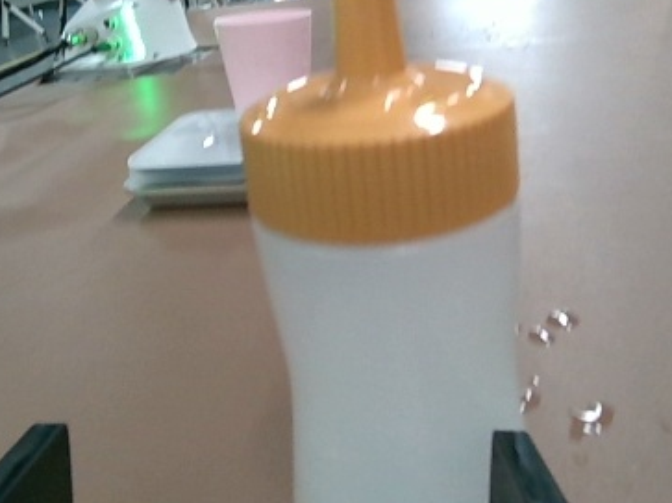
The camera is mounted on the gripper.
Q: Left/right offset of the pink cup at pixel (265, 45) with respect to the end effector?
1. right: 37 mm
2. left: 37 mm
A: 2.
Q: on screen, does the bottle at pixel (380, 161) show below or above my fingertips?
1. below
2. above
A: 2.
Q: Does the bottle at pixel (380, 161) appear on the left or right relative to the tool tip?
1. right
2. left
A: 1.
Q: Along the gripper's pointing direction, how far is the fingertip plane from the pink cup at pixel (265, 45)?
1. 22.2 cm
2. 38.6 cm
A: 2.
